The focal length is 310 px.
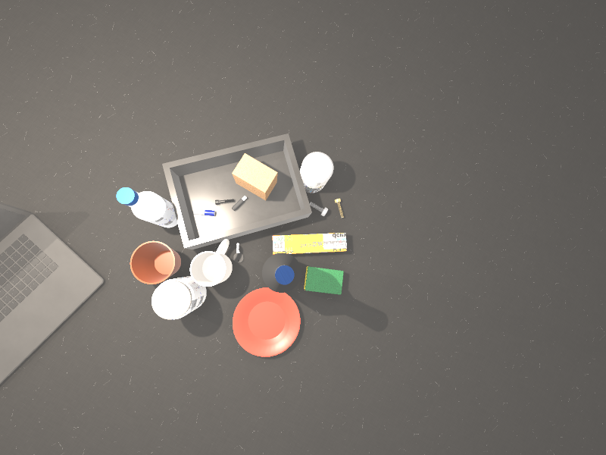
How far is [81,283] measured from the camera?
2.336 ft

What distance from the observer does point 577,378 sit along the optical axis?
2.708 feet

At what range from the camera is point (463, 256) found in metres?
0.831

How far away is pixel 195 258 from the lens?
650 millimetres

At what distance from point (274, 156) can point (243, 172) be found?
0.137 m

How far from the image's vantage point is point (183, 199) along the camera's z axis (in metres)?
0.755

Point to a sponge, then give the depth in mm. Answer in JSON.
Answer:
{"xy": [323, 280], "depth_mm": 751}

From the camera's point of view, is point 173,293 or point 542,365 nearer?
point 173,293

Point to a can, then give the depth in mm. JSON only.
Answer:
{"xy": [316, 171], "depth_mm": 700}

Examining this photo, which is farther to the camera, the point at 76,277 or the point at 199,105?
the point at 199,105

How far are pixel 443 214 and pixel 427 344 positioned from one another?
345 millimetres

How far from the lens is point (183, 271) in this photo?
2.462ft

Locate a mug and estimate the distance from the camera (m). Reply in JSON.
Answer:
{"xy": [211, 266], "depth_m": 0.755}

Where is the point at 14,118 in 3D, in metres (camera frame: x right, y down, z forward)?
(-0.704, -0.265, 0.749)

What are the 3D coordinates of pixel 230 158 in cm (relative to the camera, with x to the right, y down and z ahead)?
(-17.8, -16.9, 75.6)

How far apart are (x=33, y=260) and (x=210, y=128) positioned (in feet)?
1.683

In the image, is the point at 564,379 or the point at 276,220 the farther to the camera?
the point at 564,379

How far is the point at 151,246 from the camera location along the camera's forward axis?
689 millimetres

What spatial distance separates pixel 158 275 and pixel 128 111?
0.426 metres

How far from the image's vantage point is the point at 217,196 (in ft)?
2.547

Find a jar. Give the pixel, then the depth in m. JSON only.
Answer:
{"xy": [177, 297], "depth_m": 0.605}
